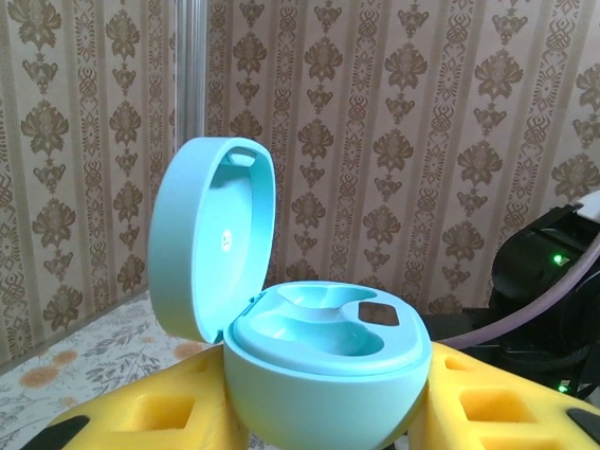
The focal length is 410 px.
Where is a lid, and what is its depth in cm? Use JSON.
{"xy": [212, 231], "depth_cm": 9.4}
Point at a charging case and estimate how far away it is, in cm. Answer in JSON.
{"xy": [327, 382], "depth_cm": 6.1}
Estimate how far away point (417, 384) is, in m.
0.068
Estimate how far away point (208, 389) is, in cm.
7.1
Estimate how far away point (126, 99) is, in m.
0.668
